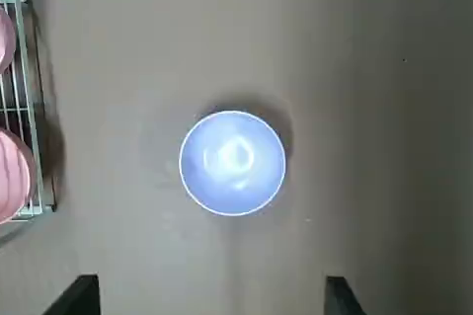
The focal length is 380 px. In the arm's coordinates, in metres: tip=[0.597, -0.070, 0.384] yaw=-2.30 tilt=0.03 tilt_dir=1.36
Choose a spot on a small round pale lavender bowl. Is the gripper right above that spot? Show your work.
Small round pale lavender bowl: at (233, 163)
Spot straight below the gripper: (239, 158)
Offset right in the image ~ -0.008 m
Offset up in the image ~ -0.006 m
Image right, in the arm's axes = (cos(yaw), sin(yaw)) = (cos(-2.30), sin(-2.30)) = (-0.666, -0.746)
Image up, in the arm's axes = (-sin(yaw), cos(yaw)) = (0.746, -0.666)
Move = offset right * image right + offset up * image up = -0.008 * (-0.666, -0.746) + (-0.006) * (0.746, -0.666) = (0.001, 0.010) m
New position = tip + move = (0.597, -0.070) + (0.001, 0.010) = (0.598, -0.060) m
Length of the move = sqrt(0.001**2 + 0.010**2) = 0.010 m
Lined up (within 0.02 m)? 0.010 < 0.02, so yes
